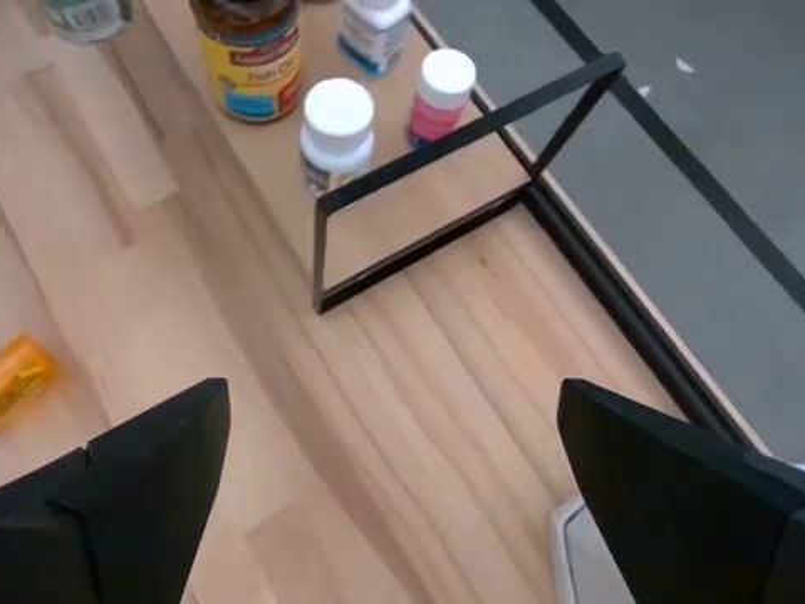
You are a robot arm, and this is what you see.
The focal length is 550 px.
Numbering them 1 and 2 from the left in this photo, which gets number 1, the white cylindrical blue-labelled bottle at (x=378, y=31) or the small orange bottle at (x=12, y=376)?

the small orange bottle

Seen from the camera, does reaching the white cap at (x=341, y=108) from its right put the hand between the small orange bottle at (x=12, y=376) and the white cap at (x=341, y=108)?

no

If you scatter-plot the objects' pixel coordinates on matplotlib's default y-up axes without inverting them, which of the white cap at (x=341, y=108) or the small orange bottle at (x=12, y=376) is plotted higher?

the small orange bottle

